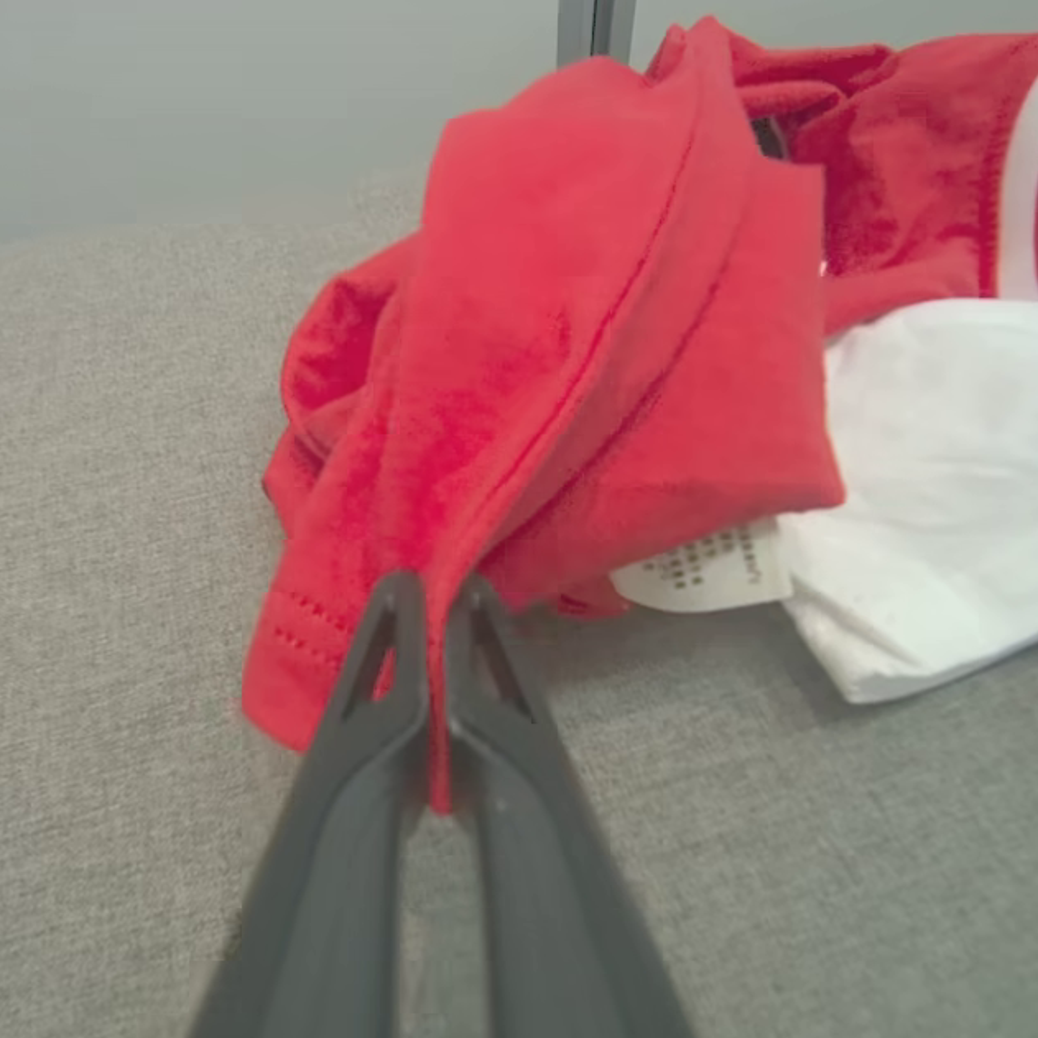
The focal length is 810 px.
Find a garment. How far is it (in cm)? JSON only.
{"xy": [558, 362], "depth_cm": 11.0}
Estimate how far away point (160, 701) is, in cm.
17.0
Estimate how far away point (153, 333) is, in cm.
26.3
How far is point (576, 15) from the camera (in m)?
0.60
